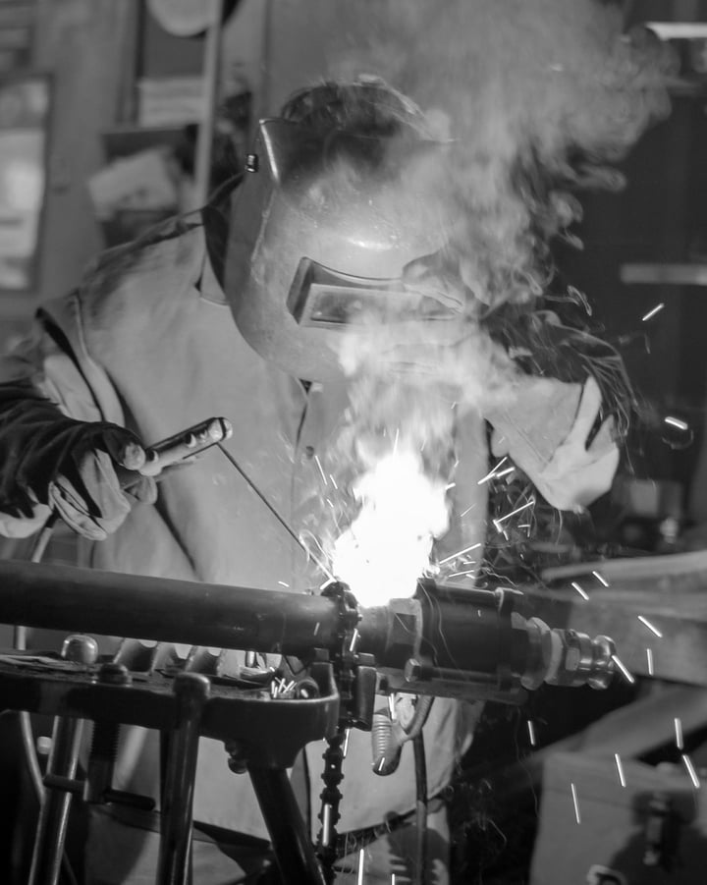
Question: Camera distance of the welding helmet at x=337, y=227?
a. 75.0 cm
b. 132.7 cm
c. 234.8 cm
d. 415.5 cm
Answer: b.

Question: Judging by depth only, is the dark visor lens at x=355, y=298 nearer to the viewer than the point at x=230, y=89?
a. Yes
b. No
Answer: a.

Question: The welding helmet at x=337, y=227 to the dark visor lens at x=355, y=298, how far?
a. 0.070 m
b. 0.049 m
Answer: a.

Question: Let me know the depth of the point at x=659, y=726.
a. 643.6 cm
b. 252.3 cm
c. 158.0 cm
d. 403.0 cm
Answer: c.

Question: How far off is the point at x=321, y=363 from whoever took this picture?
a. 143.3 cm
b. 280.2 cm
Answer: a.

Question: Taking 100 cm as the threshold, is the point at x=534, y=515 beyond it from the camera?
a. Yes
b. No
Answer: a.

